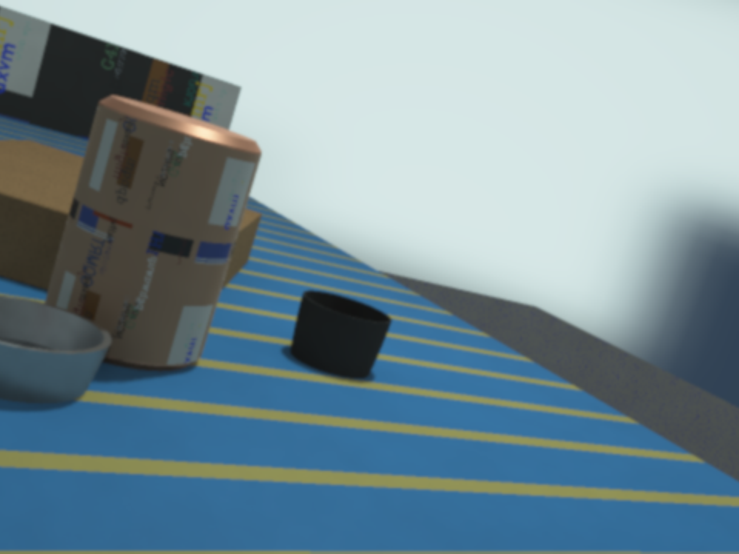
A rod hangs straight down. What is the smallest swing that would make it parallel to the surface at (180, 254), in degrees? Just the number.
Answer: 0
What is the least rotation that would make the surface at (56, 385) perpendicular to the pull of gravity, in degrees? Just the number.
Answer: 79
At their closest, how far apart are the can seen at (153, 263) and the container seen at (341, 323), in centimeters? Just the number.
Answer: 6.3
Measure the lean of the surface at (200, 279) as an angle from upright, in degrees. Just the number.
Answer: 0
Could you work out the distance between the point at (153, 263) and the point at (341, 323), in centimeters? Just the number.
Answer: 12.5
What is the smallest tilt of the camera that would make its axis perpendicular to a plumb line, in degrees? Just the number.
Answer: 9
